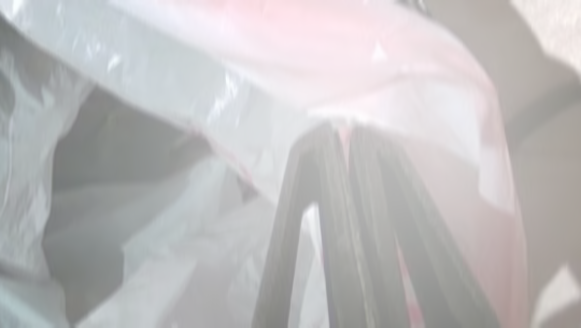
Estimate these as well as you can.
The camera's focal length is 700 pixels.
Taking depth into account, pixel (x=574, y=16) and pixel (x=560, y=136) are 6.6cm apart.
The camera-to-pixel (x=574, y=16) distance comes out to 37.8cm.
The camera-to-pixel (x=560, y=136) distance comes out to 38.9cm.
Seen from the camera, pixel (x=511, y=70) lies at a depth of 39.6cm.
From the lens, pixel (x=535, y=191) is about 40.0cm away.
